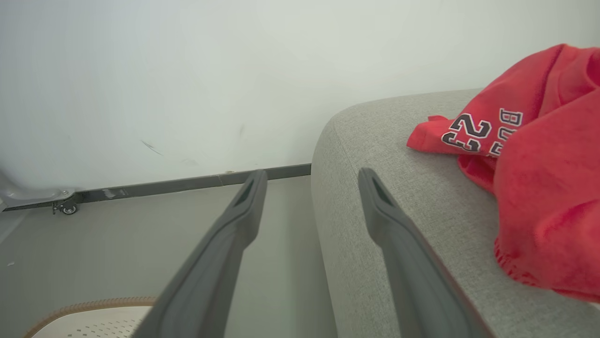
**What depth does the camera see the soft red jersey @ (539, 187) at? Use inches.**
4.5 in

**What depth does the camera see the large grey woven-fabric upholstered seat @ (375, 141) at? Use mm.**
297 mm

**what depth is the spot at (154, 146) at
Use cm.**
67.8 cm

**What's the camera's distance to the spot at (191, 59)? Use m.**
0.546 m

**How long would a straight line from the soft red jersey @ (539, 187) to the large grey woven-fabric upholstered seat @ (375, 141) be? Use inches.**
7.5 in

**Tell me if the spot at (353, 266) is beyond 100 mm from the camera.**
yes

